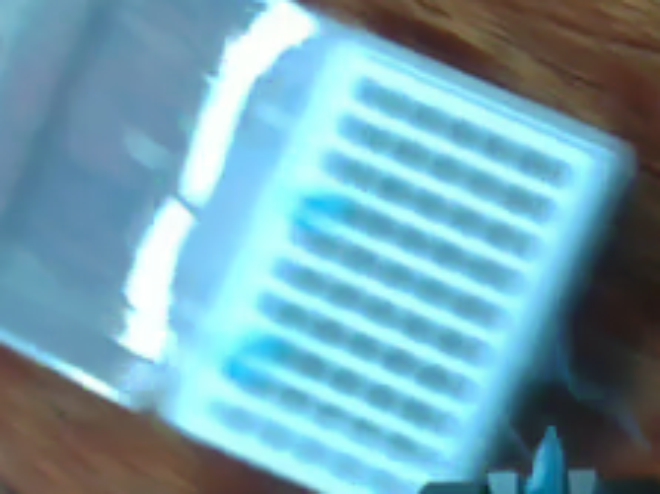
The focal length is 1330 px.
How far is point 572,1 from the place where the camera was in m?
0.40

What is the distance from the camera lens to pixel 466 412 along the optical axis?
1.344 ft

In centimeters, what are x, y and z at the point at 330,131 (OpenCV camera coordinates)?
(0.0, -3.5, 41.0)

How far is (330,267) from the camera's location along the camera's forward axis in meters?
0.42

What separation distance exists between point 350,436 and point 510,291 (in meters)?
0.07

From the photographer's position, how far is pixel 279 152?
0.42m

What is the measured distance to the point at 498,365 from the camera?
0.40 m

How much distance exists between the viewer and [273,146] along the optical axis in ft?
1.38

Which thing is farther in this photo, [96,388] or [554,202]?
[96,388]

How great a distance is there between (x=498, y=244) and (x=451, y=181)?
23 mm

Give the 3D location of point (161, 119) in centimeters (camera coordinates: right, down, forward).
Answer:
(-5.2, -4.0, 42.9)

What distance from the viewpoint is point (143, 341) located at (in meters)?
0.44

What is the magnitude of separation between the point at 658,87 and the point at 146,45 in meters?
0.16

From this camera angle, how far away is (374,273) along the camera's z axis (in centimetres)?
41.2

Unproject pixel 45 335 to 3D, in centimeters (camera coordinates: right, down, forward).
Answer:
(-8.7, 2.7, 44.8)

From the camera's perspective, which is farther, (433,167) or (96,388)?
(96,388)

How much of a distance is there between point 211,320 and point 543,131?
11.9cm

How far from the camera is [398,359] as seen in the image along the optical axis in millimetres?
414

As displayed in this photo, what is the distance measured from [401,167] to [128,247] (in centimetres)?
9.2

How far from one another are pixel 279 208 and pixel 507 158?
73 mm

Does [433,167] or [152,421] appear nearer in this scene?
[433,167]
